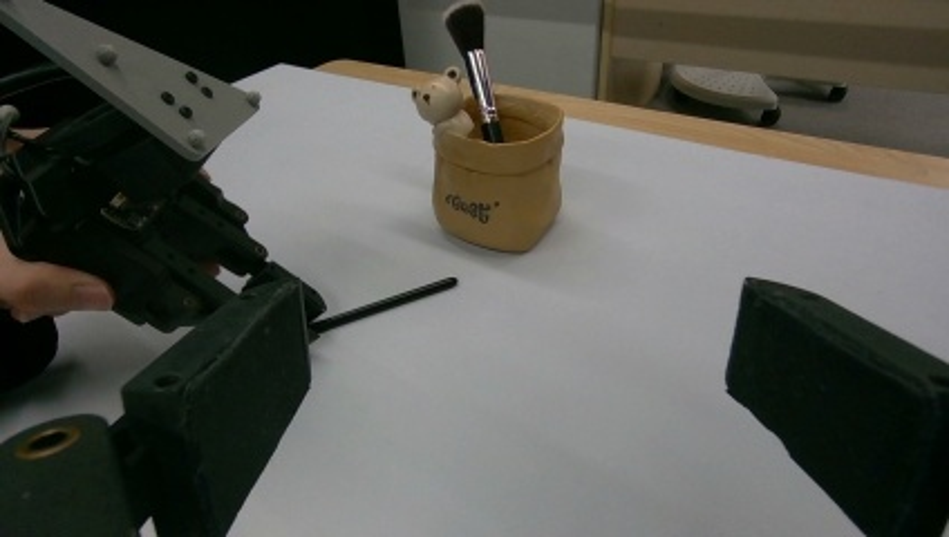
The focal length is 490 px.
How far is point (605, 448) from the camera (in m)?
0.205
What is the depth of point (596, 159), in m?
0.393
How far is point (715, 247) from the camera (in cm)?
29.9
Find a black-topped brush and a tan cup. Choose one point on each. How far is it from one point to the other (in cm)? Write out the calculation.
Black-topped brush: pixel (475, 59), depth ≈ 30.1 cm
Tan cup: pixel (495, 193), depth ≈ 28.1 cm
Offset across the image ≈ 8.7 cm
Depth offset = 30.1 - 28.1 = 2.0 cm
Distance = √(offset across the image² + depth offset²) = √(8.7² + 2.0²) = 8.9 cm
